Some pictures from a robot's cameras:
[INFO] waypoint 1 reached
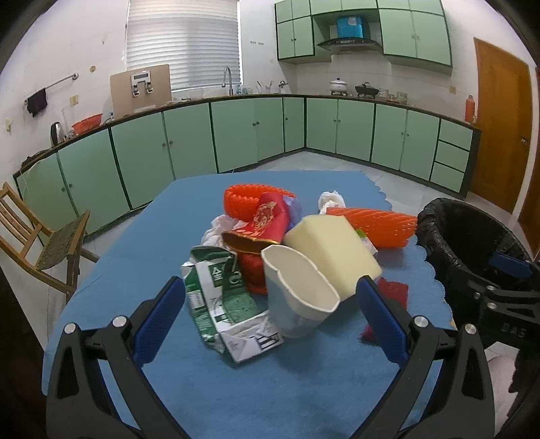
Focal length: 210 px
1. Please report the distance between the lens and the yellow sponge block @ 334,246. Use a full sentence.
From the viewpoint of this photo, the yellow sponge block @ 334,246 is 0.2 m away.
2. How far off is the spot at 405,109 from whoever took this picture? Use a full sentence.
The spot at 405,109 lies at roughly 1.5 m from the camera.
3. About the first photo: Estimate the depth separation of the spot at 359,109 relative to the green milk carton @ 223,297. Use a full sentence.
Along the optical axis, the spot at 359,109 lies beyond the green milk carton @ 223,297 by 1.6 m.
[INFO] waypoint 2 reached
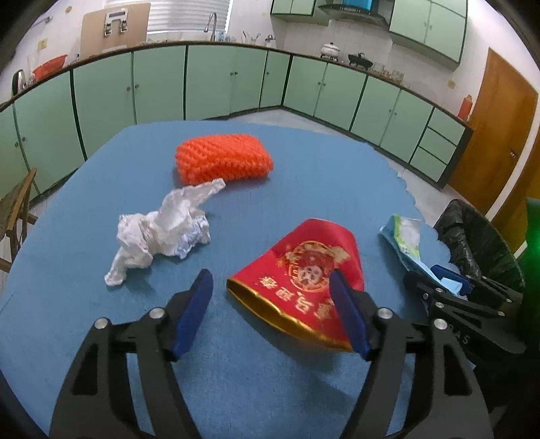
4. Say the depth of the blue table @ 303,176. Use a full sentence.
Relative to the camera, the blue table @ 303,176 sits at a depth of 0.3 m.
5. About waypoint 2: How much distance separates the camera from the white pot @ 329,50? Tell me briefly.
The scene depth at the white pot @ 329,50 is 1.7 m.
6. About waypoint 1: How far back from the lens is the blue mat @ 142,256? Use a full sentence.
The distance from the camera to the blue mat @ 142,256 comes out to 0.3 m.
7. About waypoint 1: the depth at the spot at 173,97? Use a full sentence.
Relative to the camera, the spot at 173,97 sits at a depth of 1.5 m.
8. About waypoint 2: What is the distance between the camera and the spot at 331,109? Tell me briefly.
The spot at 331,109 is at a depth of 1.9 m.
